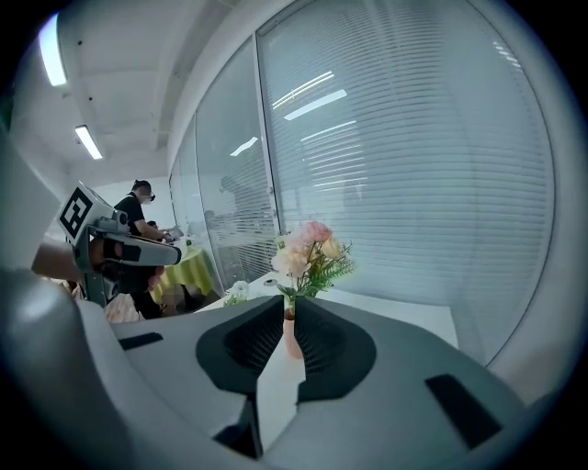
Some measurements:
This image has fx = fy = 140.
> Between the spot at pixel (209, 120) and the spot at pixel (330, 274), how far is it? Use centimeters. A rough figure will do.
The distance is about 148cm.
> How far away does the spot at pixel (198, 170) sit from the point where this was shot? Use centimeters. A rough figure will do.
The spot at pixel (198, 170) sits about 122cm away.
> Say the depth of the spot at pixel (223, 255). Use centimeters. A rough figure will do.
I'd say 125cm.
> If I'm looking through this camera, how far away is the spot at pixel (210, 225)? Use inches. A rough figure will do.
Roughly 50in from the viewpoint.
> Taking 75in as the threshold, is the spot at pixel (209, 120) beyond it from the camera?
no
